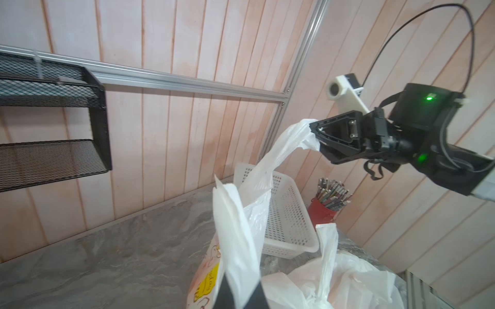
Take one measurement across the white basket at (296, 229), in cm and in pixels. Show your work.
Physical span ≈ 23.3 cm
Edges: (289, 258), (298, 191)
Apparent span = √((298 - 289)² + (258 - 191)²) = 68 px
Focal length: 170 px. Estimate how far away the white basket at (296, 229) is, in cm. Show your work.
Distance = focal length · physical span / apparent span = 170 · 23.3 / 68 = 58.2 cm
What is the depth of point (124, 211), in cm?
51.5
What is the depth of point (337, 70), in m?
0.69
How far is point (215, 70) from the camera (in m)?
0.52
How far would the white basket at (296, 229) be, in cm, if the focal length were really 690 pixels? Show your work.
Distance = focal length · physical span / apparent span = 690 · 23.3 / 68 = 236.4 cm
